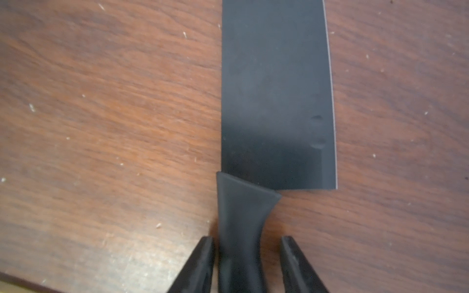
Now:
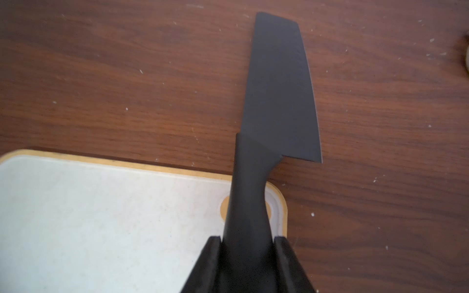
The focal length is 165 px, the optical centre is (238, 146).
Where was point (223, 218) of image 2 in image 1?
out of view
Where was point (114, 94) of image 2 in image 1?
out of view
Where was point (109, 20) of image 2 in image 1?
out of view
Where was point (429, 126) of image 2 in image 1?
out of view
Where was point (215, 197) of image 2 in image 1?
out of view
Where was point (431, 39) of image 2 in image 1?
out of view
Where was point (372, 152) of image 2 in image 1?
out of view
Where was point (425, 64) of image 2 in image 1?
out of view
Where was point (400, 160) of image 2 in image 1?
out of view
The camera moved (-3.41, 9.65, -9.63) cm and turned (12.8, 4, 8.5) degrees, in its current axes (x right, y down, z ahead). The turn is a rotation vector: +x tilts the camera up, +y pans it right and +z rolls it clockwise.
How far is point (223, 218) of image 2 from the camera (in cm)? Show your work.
Same point in image 1: out of view, so can't triangulate
Depth by eye ~ 14.5 cm
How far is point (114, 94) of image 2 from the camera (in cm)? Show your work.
Same point in image 1: out of view, so can't triangulate
Depth by eye ~ 17.6 cm
